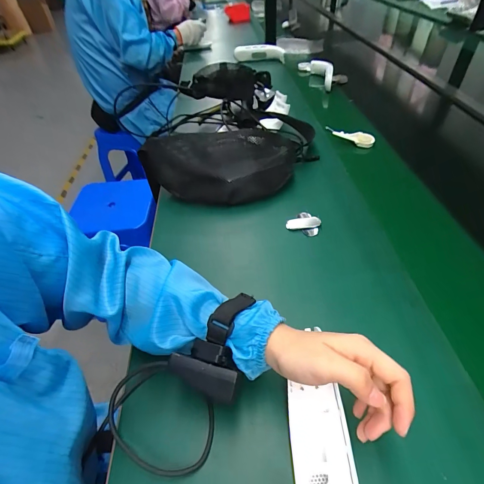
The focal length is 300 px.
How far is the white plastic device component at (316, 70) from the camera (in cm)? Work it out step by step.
Edges: (298, 63), (331, 88)
Actual size ≈ 14.0 cm
Size in the image = √((331 - 298)² + (88 - 63)²) = 41 px
Distance from the camera = focal length · actual size / size in the image = 300 · 14.0 / 41 = 102.4 cm
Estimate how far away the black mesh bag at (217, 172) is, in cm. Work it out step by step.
Edges: (142, 165), (297, 154)
Actual size ≈ 30.3 cm
Size in the image = √((297 - 142)² + (165 - 154)²) = 155 px
Distance from the camera = focal length · actual size / size in the image = 300 · 30.3 / 155 = 58.6 cm
